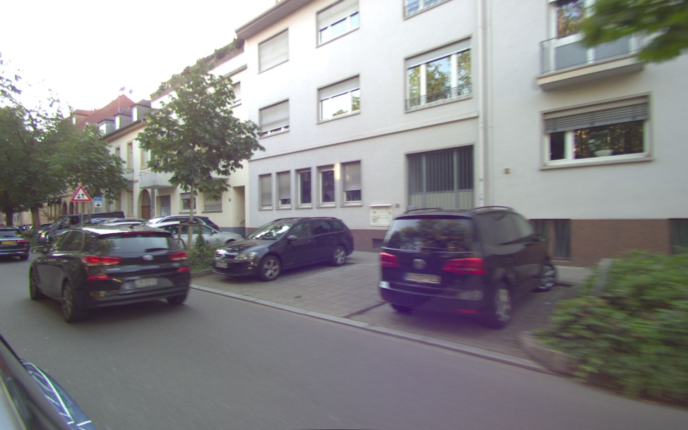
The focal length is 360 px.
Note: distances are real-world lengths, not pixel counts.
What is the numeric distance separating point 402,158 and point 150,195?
21387mm

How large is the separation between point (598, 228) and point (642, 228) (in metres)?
0.81

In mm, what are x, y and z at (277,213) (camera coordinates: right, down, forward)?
(-2858, -28, 16834)

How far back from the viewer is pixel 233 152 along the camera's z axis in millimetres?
11817

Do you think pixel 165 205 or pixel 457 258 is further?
pixel 165 205

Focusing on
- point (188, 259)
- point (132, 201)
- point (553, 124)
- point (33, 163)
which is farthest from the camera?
point (132, 201)

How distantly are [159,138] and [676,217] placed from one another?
13808 millimetres

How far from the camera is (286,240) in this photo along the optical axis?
361 inches

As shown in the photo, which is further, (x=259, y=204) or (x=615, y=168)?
(x=259, y=204)

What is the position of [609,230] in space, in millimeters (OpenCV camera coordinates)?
(6486, 382, 8571)

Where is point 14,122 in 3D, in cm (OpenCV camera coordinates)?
(-2162, -591, 2384)

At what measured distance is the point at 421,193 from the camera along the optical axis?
39.6 ft

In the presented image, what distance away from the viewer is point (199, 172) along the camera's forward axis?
991 cm

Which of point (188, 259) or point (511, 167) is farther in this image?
point (511, 167)

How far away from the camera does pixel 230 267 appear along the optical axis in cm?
849

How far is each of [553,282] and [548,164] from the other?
160 inches

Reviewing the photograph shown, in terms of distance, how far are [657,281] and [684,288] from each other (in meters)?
0.36

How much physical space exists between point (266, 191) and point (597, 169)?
526 inches

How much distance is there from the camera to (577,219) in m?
8.98

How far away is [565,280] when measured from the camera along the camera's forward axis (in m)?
7.21

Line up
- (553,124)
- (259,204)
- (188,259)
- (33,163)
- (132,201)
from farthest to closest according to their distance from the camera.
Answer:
(132,201) > (33,163) > (259,204) > (553,124) > (188,259)

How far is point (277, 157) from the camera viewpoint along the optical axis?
16814 millimetres

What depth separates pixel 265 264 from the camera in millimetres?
8558
